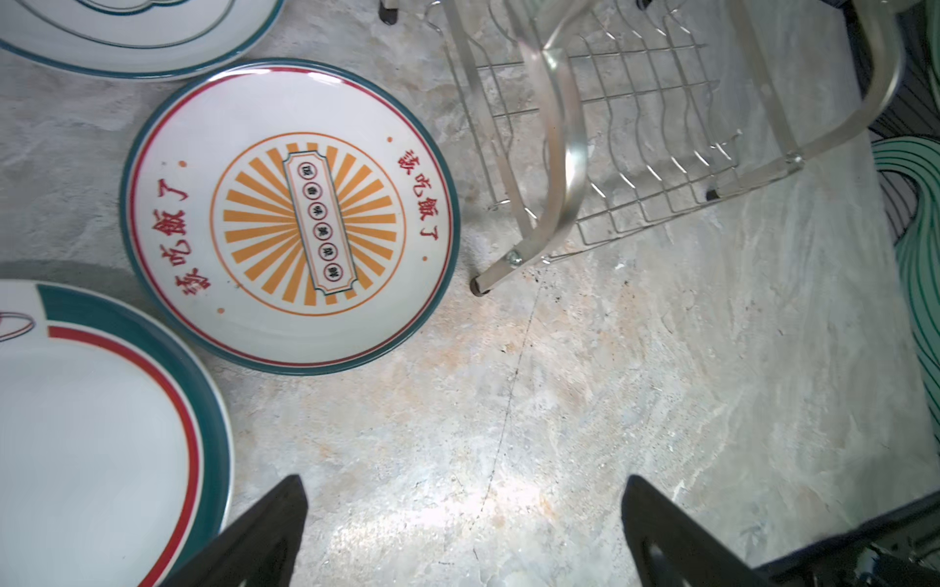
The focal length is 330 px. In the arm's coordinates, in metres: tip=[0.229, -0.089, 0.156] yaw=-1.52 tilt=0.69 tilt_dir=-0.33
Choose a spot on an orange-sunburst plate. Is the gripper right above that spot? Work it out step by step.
Orange-sunburst plate: pixel (290, 224)
Spot straight below the gripper: (396, 414)
Error right in the picture ≈ -0.078 m
Error up in the picture ≈ 0.122 m
Picture right, in the arm's axes = (cos(yaw), sin(yaw)) = (cos(-1.52), sin(-1.52)) = (0.051, -0.999)
Picture up, in the arm's axes = (-sin(yaw), cos(yaw)) = (0.999, 0.051)
Move = error right × picture right + error up × picture up = -0.078 × (0.051, -0.999) + 0.122 × (0.999, 0.051) = (0.118, 0.084) m
New position = tip + move = (0.229, -0.089) + (0.118, 0.084) = (0.347, -0.005) m
Distance to move = √(0.118² + 0.084²) = 0.145 m
Lined up (within 0.02 m)? 0.145 ≥ 0.02, so no
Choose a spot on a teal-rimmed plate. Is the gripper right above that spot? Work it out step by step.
Teal-rimmed plate: pixel (101, 432)
Spot straight below the gripper: (396, 414)
Error right in the picture ≈ -0.165 m
Error up in the picture ≈ -0.002 m
Picture right, in the arm's axes = (cos(yaw), sin(yaw)) = (cos(-1.52), sin(-1.52)) = (0.051, -0.999)
Picture up, in the arm's axes = (-sin(yaw), cos(yaw)) = (0.999, 0.051)
Move = error right × picture right + error up × picture up = -0.165 × (0.051, -0.999) + (-0.002) × (0.999, 0.051) = (-0.010, 0.165) m
New position = tip + move = (0.229, -0.089) + (-0.010, 0.165) = (0.219, 0.076) m
Distance to move = √((-0.010)² + 0.165²) = 0.165 m
Lined up (within 0.02 m)? 0.165 ≥ 0.02, so no
